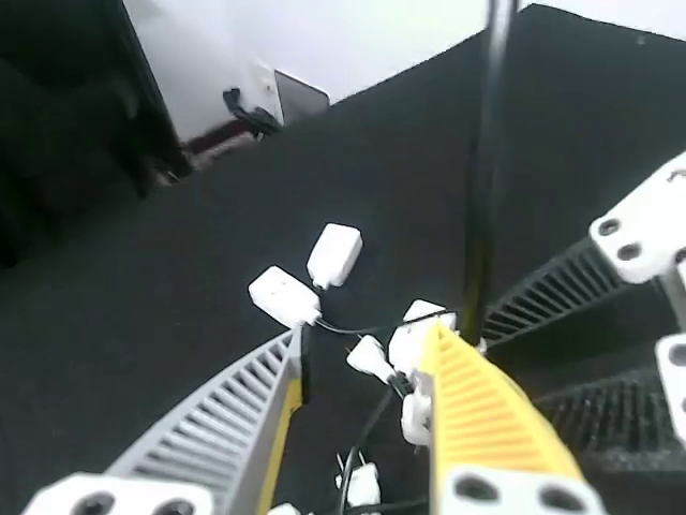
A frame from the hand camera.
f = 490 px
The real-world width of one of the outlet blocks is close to 3.4cm.
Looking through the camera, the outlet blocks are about 35.5cm away.
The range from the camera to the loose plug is 32.0cm.
